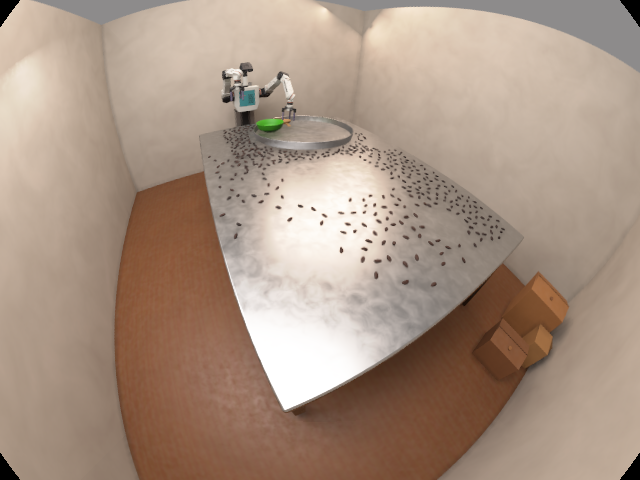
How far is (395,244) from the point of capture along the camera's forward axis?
0.970 metres

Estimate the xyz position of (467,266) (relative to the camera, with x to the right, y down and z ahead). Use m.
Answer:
(0.666, 0.120, 0.895)

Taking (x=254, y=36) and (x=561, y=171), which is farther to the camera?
(x=254, y=36)

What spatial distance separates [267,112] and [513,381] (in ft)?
13.594

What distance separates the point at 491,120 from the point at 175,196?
147.98 inches

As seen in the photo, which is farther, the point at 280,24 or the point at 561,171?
the point at 280,24

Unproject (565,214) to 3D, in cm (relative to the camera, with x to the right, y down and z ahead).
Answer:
(224.0, -23.3, 124.3)

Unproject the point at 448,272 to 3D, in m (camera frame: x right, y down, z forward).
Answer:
(0.541, 0.137, 0.866)

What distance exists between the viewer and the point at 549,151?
1.230 m

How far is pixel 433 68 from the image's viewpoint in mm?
1972

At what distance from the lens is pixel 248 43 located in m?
2.122

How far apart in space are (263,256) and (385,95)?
3.133 meters

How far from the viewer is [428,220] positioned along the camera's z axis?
1.119m

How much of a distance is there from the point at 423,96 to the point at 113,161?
3.851 metres

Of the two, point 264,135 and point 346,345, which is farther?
point 264,135

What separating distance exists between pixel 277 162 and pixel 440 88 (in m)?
2.163

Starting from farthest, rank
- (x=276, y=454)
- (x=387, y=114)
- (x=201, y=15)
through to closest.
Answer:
(x=387, y=114), (x=201, y=15), (x=276, y=454)

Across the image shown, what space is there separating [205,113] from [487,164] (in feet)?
11.386

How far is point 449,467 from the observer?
74.7 centimetres

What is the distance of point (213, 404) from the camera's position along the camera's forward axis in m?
1.036

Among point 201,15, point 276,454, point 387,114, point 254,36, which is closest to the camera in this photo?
point 276,454

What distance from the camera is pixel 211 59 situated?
205.5cm

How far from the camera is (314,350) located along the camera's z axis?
2.042 ft
